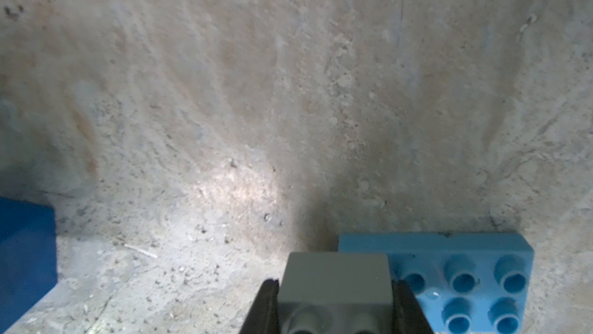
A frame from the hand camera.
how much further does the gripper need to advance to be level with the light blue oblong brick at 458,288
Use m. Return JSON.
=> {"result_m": 0.006}
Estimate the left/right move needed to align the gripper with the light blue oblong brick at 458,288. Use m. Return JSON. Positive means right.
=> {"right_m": 0.038}
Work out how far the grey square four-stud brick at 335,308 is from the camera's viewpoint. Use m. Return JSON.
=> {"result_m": 0.081}
